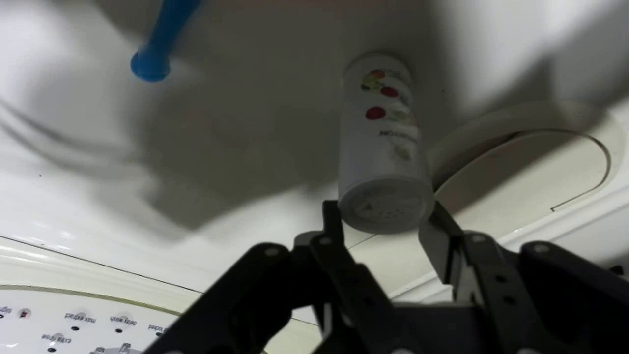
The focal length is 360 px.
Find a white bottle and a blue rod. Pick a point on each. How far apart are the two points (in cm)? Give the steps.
White bottle: at (378, 152), depth ≈ 14.8 cm
Blue rod: at (161, 45), depth ≈ 18.3 cm
Difference in the image plane ≈ 11.9 cm
Depth difference = 18.3 - 14.8 = 3.5 cm
Straight-line distance = sqrt(difference in the image plane^2 + depth difference^2) = sqrt(11.9^2 + 3.5^2) = 12.4 cm
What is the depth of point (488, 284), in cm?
9.5
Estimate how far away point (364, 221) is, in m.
0.157
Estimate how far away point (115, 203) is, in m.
0.280
